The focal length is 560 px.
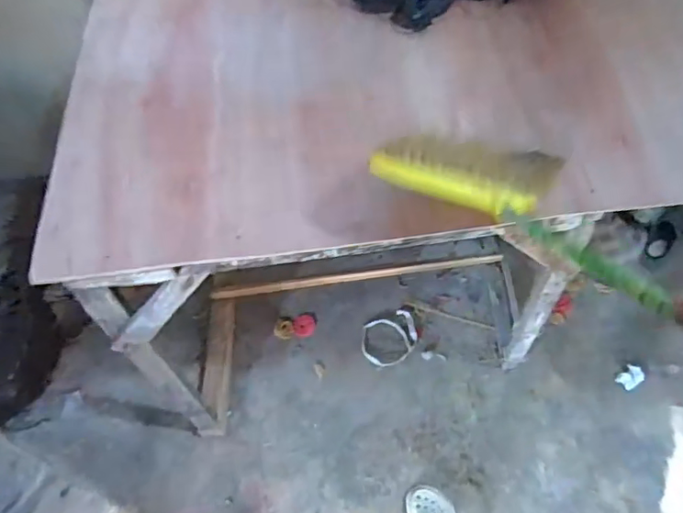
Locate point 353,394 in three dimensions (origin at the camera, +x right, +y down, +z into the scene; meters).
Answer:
(0.039, 0.386, 1.544)

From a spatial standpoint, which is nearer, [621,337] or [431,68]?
[431,68]

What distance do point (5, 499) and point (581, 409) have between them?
134.8 cm

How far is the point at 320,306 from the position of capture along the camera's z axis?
171.0 cm

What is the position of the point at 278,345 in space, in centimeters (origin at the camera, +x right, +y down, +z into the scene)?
(-17.7, 26.2, 164.3)

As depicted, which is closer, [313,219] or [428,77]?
[313,219]

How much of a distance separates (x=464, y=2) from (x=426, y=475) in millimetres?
1122

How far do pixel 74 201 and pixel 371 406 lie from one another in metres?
0.904

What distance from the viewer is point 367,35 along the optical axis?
1150mm

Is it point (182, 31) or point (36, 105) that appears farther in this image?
point (36, 105)

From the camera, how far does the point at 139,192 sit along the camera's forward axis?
973 mm

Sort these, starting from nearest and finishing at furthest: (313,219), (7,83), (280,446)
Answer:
(313,219) → (280,446) → (7,83)

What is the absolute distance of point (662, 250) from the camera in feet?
5.342

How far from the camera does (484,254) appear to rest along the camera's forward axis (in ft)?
5.628

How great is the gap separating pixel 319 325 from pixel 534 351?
24.92 inches

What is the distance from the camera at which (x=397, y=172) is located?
754 mm

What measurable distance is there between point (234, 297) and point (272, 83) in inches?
31.83

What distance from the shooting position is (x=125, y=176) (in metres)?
0.986

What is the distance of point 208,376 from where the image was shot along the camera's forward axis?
5.166 ft

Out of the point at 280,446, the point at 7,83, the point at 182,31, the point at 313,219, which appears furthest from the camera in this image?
the point at 7,83

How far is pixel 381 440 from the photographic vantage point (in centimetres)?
146.5

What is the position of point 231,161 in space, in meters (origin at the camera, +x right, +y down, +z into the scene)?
(-0.181, -0.159, 0.985)

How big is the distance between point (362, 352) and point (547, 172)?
85.5 cm
